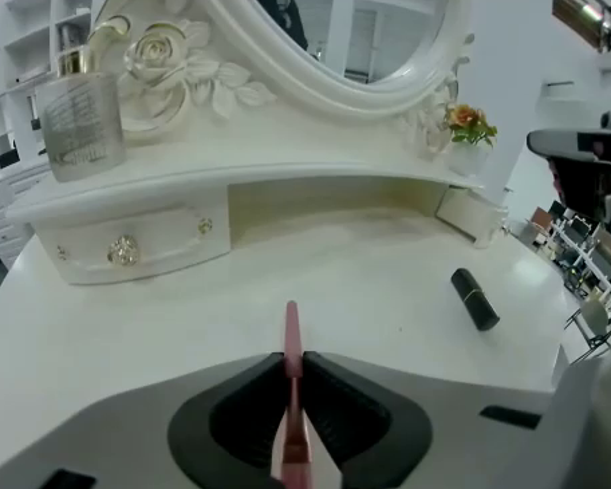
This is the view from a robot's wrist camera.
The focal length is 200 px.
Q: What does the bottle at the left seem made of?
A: It seems to be made of clear or frosted glass or plastic, with a gold-coloured top.
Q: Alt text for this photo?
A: A gripper holds a slim pink item in front of an ornate white dressing table with a mirror.
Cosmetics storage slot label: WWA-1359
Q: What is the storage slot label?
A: The storage slot label is WWA-1359.
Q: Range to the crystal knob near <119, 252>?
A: 0.122 meters
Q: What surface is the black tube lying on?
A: It is lying on a white vanity tabletop.
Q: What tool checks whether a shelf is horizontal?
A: A spirit level
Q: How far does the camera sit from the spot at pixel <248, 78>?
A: 0.197 meters
